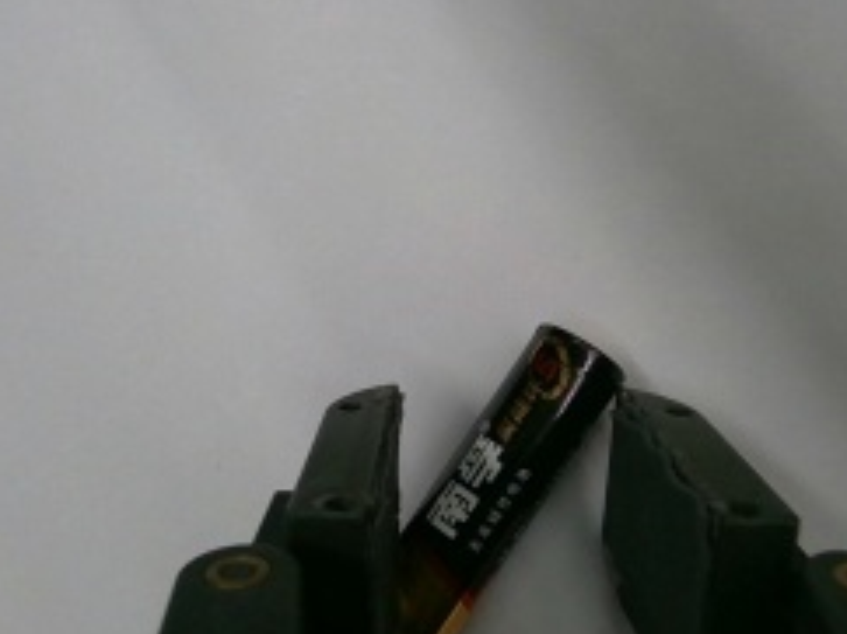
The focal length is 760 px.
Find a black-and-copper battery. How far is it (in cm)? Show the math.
Position in the image: (561, 383)
Edge pixels: (447, 469), (526, 521)
Size in the image = √((526 − 447)² + (521 − 469)²) = 95 px
Physical size ≈ 1.3 cm
Depth = focal length × physical size / size in the image = 760 × 1.3 / 95 = 10.4 cm
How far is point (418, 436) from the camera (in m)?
0.115
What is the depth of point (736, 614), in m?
0.069
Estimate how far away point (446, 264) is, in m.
0.119
